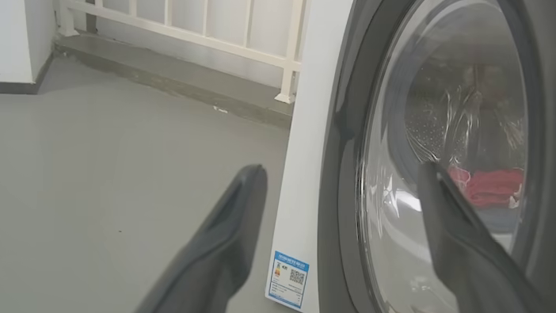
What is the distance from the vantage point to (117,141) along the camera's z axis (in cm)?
127.1

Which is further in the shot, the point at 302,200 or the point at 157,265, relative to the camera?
the point at 157,265

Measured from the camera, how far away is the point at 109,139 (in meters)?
1.27

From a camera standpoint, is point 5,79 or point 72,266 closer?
point 72,266

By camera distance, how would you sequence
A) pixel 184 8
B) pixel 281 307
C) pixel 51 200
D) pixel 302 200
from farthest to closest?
pixel 184 8 > pixel 51 200 > pixel 281 307 > pixel 302 200

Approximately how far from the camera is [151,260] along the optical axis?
2.747 feet

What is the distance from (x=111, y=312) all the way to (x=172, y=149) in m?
0.60

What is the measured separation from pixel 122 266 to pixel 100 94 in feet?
3.18

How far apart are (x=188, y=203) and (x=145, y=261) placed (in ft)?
0.68

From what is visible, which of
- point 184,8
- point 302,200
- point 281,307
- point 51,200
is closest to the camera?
point 302,200

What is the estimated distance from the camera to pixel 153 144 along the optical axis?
127.3 cm

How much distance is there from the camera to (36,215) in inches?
36.72

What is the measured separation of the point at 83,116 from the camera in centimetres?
140.0

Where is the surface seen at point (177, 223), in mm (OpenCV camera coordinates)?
(-224, 151, 946)

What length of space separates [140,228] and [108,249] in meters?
0.08

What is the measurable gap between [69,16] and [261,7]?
917mm

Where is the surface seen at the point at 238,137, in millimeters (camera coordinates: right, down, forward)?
(-133, -67, 1378)

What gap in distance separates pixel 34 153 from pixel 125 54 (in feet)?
2.44

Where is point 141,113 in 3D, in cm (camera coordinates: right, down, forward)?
(-48.4, -15.7, 146.7)

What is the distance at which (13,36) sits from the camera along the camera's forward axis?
1.46 m

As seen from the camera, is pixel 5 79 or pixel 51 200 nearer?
pixel 51 200

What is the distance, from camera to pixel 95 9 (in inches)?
64.39

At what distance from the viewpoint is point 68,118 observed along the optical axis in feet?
4.52
